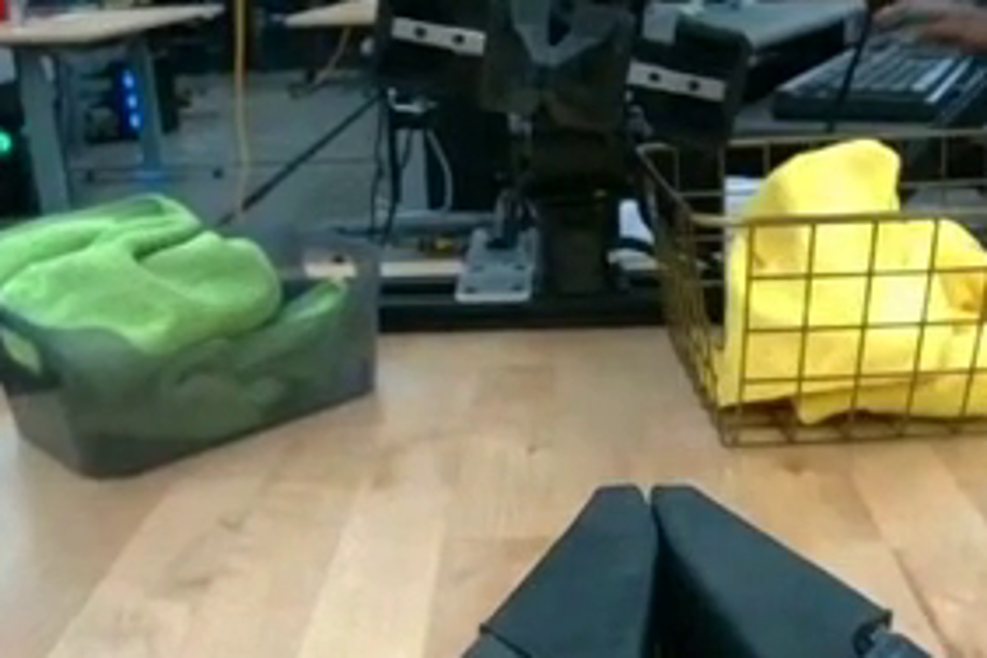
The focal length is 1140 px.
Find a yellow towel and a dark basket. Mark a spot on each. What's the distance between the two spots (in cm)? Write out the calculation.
Yellow towel: pixel (873, 299), depth ≈ 57.3 cm
Dark basket: pixel (841, 369), depth ≈ 57.6 cm
Difference across the image ≈ 3.9 cm
Depth difference = 57.6 - 57.3 = 0.3 cm
Total distance = √(difference across the image² + depth difference²) = √(3.9² + 0.3²) = 3.9 cm
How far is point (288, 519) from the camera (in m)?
0.525
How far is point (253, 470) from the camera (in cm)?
57.6
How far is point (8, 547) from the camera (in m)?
0.506
